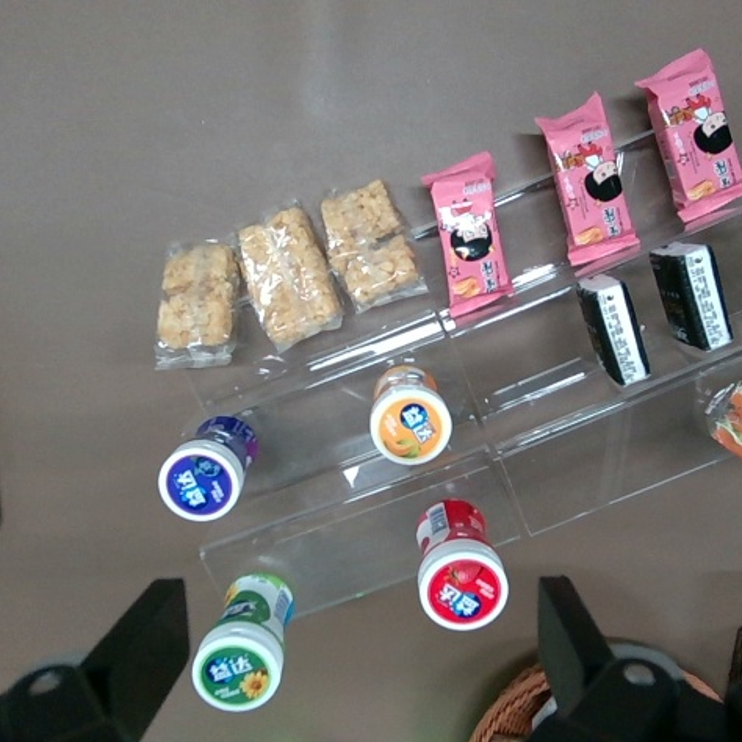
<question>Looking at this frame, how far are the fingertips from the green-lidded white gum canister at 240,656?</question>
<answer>26.8 centimetres</answer>
